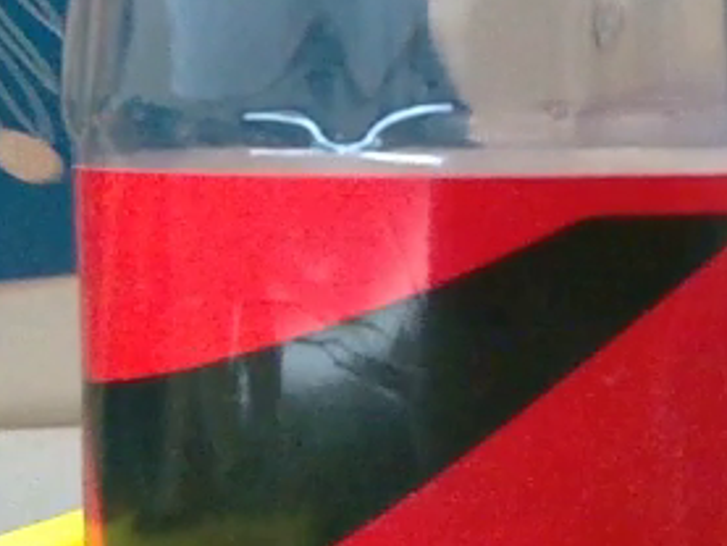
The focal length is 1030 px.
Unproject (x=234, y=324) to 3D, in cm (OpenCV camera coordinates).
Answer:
(-0.7, 0.3, 6.1)

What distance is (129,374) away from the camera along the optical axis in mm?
67

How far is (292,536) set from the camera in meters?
0.060

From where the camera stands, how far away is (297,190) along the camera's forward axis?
2.33 inches

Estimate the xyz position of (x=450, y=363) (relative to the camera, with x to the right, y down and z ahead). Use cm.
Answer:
(0.5, 0.5, 5.7)

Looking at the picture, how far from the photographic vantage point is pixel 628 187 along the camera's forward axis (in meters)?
0.055

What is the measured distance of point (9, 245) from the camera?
23.09 inches

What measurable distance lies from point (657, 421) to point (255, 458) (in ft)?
0.074

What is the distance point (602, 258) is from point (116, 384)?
32mm

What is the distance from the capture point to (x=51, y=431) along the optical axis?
0.713 meters

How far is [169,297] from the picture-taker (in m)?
0.064

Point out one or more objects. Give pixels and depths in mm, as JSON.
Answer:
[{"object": "red-labelled bottle", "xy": [513, 345], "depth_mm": 57}]

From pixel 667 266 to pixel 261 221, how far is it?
0.076 feet

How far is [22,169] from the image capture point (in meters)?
0.532
